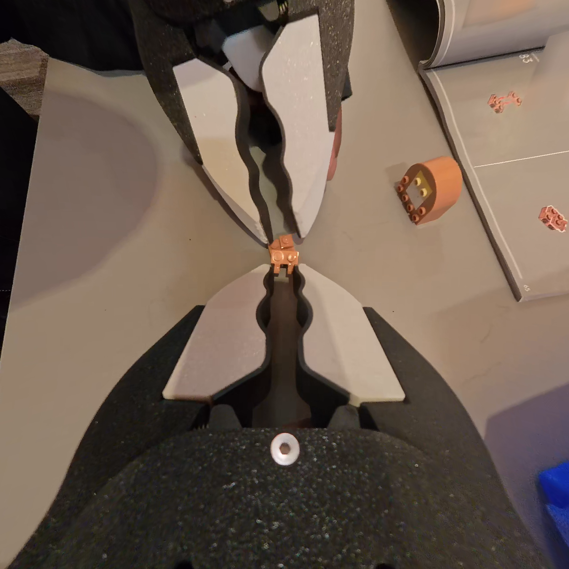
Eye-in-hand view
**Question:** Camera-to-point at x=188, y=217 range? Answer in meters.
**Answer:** 0.170 m.

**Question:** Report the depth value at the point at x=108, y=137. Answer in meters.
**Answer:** 0.191 m.

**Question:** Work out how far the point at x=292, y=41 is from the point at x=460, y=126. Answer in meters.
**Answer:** 0.146 m.

